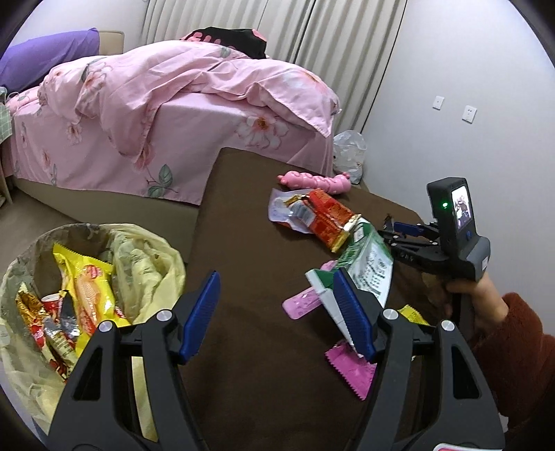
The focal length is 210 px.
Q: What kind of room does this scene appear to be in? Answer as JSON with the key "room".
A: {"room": "bedroom"}
Q: Let me know the depth of the spot near (288, 211). Use m. Roughly is fine. Use a full sentence.
A: The spot near (288, 211) appears at a camera distance of 0.26 meters.
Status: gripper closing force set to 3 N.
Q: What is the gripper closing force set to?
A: The gripper closing force is set to 3 N.
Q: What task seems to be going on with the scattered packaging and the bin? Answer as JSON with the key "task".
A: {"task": "picking up wrappers and putting them in the bin"}
Q: I'm trying to figure out if point (321, 373) or point (281, 267) is closer to the camera. Which? Use a full sentence.
A: Comparing how far point (321, 373) and point (281, 267) are from the camera, the nearer is point (321, 373).
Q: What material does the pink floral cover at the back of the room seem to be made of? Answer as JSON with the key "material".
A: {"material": "fabric"}
